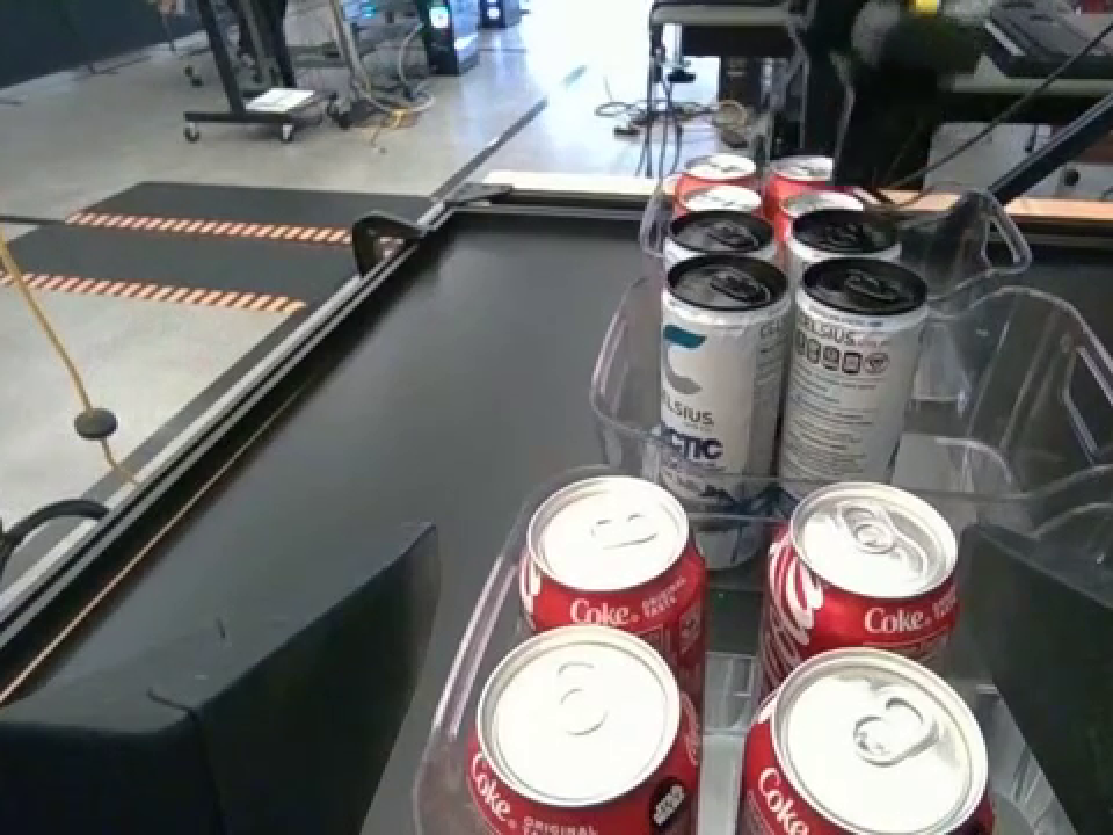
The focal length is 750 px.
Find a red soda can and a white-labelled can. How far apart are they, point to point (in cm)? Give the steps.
Red soda can: pixel (610, 560), depth ≈ 24.2 cm
White-labelled can: pixel (859, 298), depth ≈ 31.5 cm
Difference in the image plane ≈ 14.0 cm
Depth difference = 31.5 - 24.2 = 7.3 cm
Distance = √(difference in the image plane² + depth difference²) = √(14.0² + 7.3²) = 15.8 cm
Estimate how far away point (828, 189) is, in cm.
50.3
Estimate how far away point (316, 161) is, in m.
3.863
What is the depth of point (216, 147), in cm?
410.8
